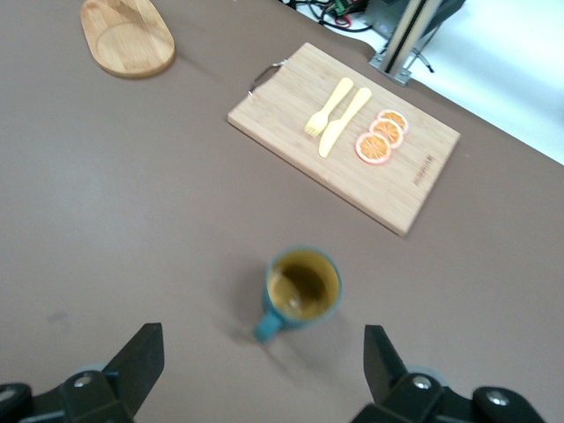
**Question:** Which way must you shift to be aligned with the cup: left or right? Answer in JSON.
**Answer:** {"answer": "right"}

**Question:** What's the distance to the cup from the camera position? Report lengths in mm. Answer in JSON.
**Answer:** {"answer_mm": 431}

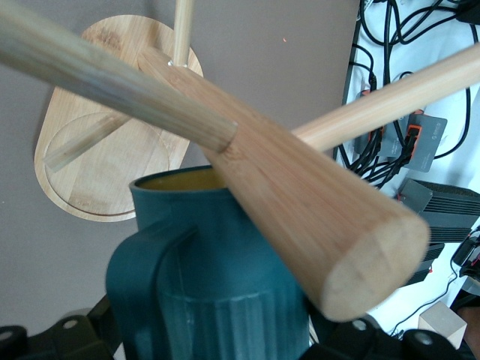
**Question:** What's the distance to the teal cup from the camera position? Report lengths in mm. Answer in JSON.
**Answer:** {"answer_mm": 94}

